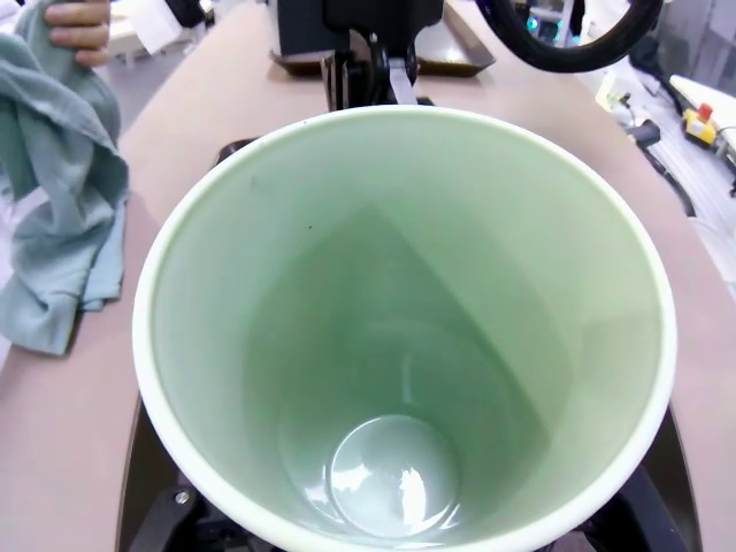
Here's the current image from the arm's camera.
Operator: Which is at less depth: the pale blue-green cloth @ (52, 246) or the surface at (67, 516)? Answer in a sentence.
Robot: Depth-wise, of the pale blue-green cloth @ (52, 246) and the surface at (67, 516), the nearer is the surface at (67, 516).
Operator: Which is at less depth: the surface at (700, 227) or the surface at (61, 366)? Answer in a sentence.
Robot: Depth-wise, of the surface at (700, 227) and the surface at (61, 366), the nearer is the surface at (61, 366).
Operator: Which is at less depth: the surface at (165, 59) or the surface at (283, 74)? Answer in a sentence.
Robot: Depth-wise, of the surface at (165, 59) and the surface at (283, 74), the nearer is the surface at (283, 74).
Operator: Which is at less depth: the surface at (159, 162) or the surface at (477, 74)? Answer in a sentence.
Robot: Depth-wise, of the surface at (159, 162) and the surface at (477, 74), the nearer is the surface at (159, 162).
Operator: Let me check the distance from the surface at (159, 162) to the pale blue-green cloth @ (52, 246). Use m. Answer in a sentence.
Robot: The straight-line distance between the surface at (159, 162) and the pale blue-green cloth @ (52, 246) is 0.137 m.
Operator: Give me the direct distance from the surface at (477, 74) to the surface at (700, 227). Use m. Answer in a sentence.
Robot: The Euclidean distance from the surface at (477, 74) to the surface at (700, 227) measures 0.384 m.
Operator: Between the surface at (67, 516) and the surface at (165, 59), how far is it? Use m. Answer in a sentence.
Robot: The Euclidean distance from the surface at (165, 59) to the surface at (67, 516) measures 3.686 m.
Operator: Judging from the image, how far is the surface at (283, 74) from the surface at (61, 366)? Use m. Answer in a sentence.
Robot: A straight line from the surface at (283, 74) to the surface at (61, 366) would be 0.421 m long.
